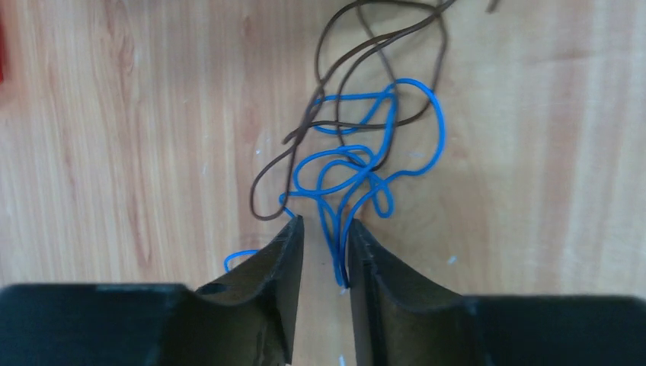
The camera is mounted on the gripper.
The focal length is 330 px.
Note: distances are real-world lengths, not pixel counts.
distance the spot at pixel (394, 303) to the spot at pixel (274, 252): 5 cm
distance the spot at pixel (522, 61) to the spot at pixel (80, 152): 29 cm
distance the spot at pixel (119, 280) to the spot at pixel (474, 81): 27 cm
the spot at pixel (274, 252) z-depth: 10 cm
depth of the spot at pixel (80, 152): 25 cm
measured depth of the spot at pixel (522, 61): 12 cm
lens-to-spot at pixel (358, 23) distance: 14 cm
